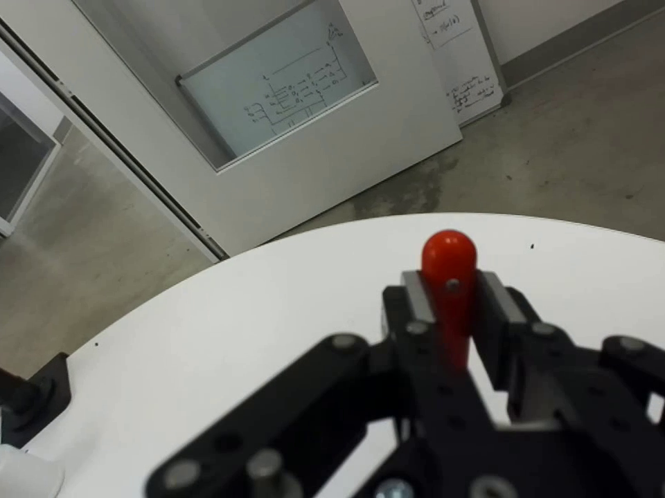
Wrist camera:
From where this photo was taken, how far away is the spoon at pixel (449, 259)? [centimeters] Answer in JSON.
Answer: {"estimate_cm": 15}
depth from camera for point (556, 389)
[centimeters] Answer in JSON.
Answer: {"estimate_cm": 10}
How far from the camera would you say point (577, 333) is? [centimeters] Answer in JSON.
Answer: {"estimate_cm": 30}
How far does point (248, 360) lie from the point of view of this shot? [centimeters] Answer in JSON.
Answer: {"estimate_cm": 43}
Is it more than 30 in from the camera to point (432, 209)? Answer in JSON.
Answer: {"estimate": true}
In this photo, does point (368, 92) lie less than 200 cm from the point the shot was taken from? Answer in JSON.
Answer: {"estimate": true}
